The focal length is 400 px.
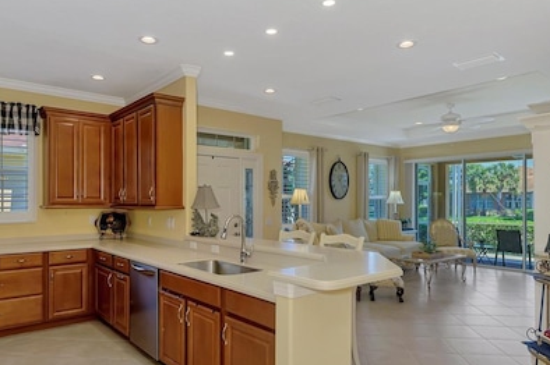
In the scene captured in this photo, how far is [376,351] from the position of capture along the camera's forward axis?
3610mm

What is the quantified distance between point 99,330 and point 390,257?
4.68m

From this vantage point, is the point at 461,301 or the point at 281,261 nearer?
the point at 281,261

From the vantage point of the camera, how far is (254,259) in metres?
3.17

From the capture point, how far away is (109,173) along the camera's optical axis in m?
4.72

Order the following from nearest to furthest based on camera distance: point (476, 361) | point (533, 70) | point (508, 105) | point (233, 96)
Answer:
point (476, 361) → point (533, 70) → point (233, 96) → point (508, 105)

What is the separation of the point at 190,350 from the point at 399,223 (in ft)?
21.3

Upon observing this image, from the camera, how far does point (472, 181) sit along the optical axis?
8.81 meters

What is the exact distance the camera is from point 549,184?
3.20m

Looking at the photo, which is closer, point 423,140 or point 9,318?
point 9,318

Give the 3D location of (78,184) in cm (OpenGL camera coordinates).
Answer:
(-225, -3, -452)

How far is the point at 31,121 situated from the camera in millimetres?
4386

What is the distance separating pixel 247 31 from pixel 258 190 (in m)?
3.22

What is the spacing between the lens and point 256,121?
6.09m

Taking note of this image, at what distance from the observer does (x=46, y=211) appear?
14.9ft

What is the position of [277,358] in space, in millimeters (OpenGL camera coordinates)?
(8, -888, -1965)

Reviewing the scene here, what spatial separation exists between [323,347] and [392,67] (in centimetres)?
295

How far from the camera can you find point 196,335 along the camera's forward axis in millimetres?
2643

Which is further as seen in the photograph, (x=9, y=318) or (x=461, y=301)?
(x=461, y=301)

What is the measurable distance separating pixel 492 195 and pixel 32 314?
8.37 m

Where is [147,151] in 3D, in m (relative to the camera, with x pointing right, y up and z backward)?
(-1.30, 0.31, -4.05)

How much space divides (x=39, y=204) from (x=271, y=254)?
3.04 metres

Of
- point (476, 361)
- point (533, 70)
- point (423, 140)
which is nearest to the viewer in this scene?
point (476, 361)
